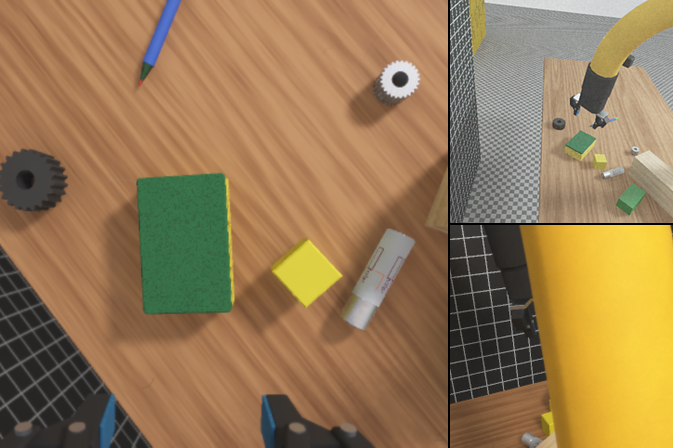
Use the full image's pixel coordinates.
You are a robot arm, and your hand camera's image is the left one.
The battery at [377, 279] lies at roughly 0.268 m from the camera.
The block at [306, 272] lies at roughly 0.260 m from the camera.
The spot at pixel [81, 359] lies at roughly 0.945 m from the camera.
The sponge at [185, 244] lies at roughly 0.263 m from the camera.
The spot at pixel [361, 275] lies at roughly 0.287 m from the camera.
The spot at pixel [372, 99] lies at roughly 0.285 m from the camera.
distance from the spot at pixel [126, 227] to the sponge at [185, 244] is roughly 0.059 m
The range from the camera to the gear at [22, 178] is 0.292 m.
